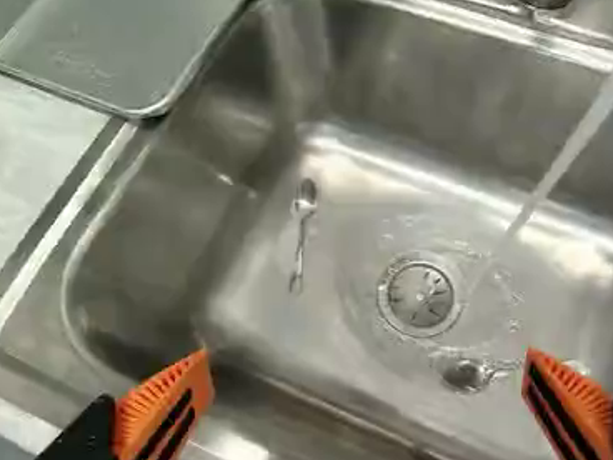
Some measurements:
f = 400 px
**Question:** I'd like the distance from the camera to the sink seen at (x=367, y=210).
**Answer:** 527 mm.

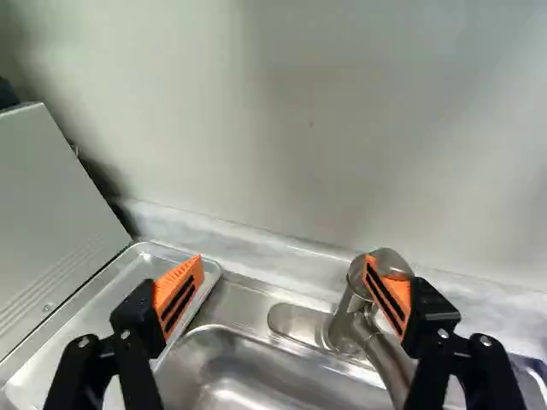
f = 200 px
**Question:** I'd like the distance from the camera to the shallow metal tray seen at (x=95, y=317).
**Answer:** 358 mm.

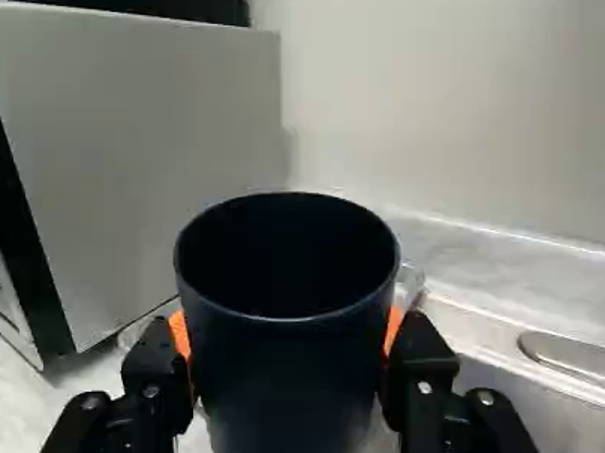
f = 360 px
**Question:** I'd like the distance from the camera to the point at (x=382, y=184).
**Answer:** 528 mm.

